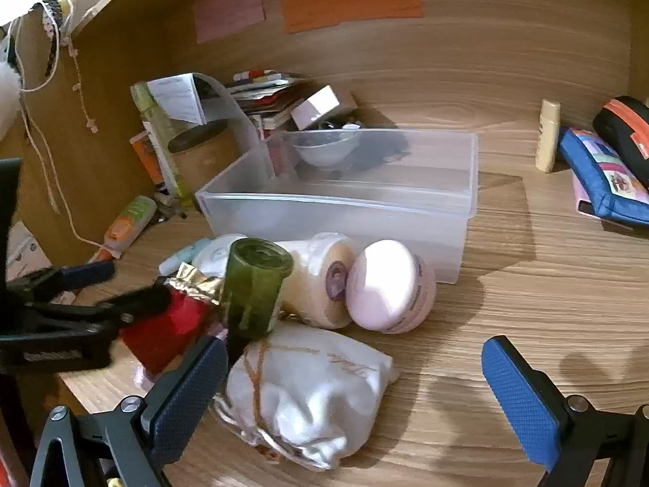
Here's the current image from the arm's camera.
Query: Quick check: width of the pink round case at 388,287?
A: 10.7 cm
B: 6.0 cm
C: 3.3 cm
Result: B
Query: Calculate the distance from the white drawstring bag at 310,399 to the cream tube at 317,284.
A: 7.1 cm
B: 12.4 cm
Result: A
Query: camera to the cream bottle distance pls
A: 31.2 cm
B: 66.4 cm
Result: A
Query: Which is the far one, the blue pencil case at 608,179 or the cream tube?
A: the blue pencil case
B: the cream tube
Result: A
